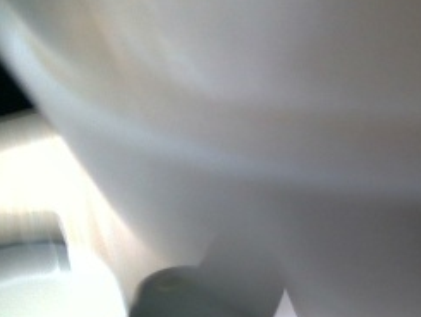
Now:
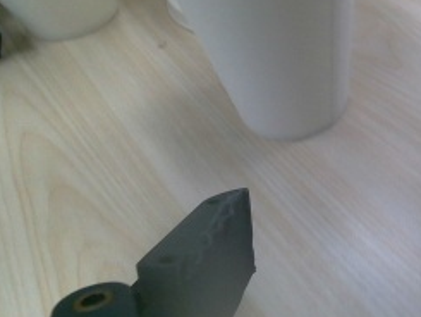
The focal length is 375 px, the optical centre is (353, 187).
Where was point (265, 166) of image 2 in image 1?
out of view
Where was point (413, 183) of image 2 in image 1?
out of view
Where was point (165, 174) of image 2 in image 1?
out of view
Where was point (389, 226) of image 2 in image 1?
out of view
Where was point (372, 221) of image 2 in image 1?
out of view
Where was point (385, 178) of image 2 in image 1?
out of view
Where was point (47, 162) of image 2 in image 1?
out of view
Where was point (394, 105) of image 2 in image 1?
out of view
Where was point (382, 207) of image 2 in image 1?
out of view
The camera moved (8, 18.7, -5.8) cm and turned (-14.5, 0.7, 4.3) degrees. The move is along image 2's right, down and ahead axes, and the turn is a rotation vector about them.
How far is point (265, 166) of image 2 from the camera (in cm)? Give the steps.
Same point in image 1: out of view, so can't triangulate
Estimated depth ≈ 16.6 cm
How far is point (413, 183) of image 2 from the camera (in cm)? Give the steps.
Same point in image 1: out of view, so can't triangulate
Estimated depth ≈ 15.8 cm
